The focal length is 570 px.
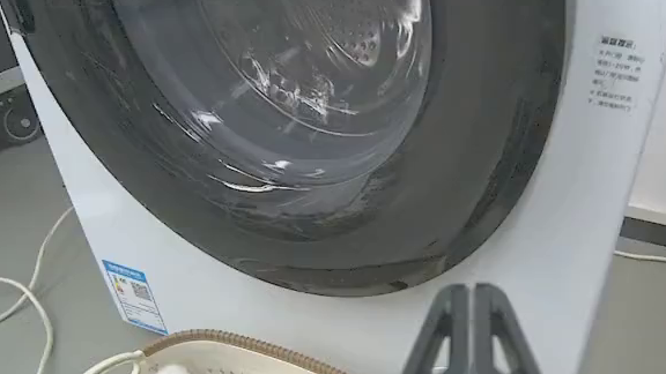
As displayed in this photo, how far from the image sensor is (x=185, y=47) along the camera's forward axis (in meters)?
0.587

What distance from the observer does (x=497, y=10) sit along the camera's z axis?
1.121 feet

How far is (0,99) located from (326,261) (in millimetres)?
1108

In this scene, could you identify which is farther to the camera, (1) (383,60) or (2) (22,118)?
(2) (22,118)

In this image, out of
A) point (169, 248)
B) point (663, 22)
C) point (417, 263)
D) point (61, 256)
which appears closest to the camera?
point (663, 22)

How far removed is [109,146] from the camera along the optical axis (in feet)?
1.948

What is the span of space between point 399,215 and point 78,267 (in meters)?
0.718

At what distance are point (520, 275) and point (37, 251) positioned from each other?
2.872ft

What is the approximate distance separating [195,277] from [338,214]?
0.266 metres

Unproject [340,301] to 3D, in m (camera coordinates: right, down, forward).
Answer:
(0.007, 0.118, 0.589)

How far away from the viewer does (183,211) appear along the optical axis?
0.587 m

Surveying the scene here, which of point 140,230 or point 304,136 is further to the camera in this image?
point 140,230

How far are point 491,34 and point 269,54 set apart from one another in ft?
0.822

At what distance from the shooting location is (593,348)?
743 mm

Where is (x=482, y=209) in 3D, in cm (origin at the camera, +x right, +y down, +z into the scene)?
(10.6, 1.4, 39.8)

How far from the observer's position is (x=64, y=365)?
0.810 meters

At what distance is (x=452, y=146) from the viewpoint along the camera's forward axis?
40.1cm

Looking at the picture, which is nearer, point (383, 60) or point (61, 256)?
point (383, 60)

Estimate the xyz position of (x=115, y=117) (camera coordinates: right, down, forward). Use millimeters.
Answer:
(-192, -61, 580)

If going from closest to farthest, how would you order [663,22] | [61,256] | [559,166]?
[663,22] < [559,166] < [61,256]

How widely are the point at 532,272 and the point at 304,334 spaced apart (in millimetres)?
291

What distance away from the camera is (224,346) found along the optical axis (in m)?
0.618

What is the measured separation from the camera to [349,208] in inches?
19.13
